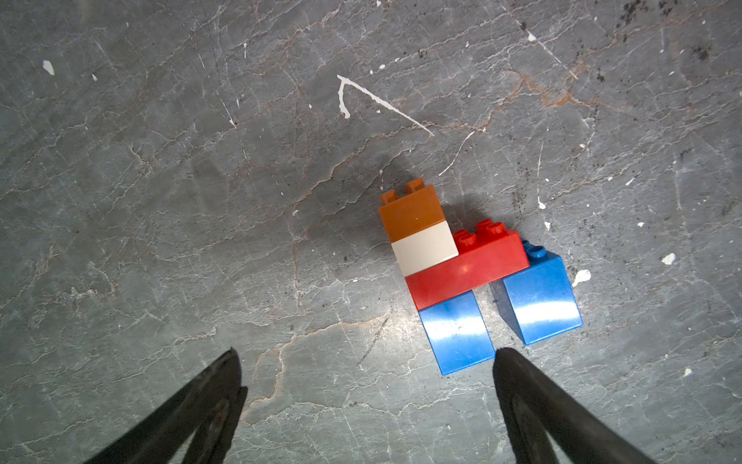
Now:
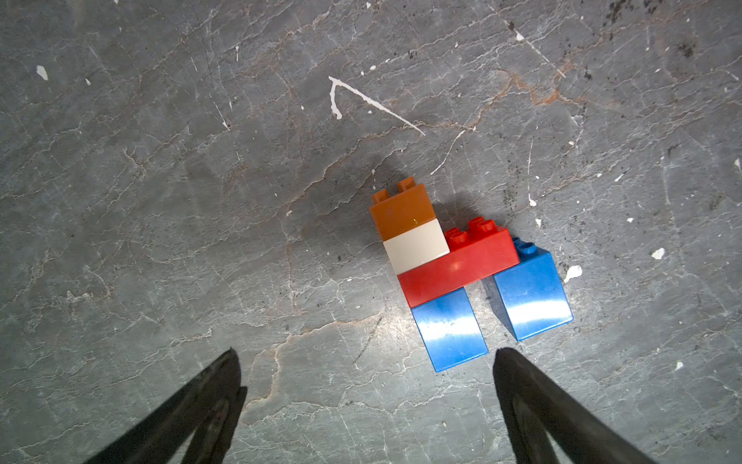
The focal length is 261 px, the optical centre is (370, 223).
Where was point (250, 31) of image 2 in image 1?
[258, 28]
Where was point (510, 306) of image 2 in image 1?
[519, 310]
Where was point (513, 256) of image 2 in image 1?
[523, 260]
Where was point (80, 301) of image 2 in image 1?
[85, 298]
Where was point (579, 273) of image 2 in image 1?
[587, 277]
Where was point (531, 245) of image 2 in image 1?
[541, 248]
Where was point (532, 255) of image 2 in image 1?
[542, 259]
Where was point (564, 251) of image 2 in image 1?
[573, 255]
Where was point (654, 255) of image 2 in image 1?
[664, 260]
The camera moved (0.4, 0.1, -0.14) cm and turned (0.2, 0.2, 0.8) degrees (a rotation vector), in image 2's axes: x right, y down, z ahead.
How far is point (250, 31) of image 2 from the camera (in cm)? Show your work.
Same point in image 1: (258, 28)
Lens distortion: small, but non-square pixels can throw off triangulation
Depth ≈ 16.4 cm
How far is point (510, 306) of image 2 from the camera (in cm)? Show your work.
Same point in image 1: (519, 310)
Lens distortion: small
With the camera's turn undone = (519, 310) rotated by (-0.2, -0.2, -0.8) degrees = (519, 309)
Disparity in x = 519 - 510 = 9 px, too small to triangulate
Depth ≈ 13.9 cm
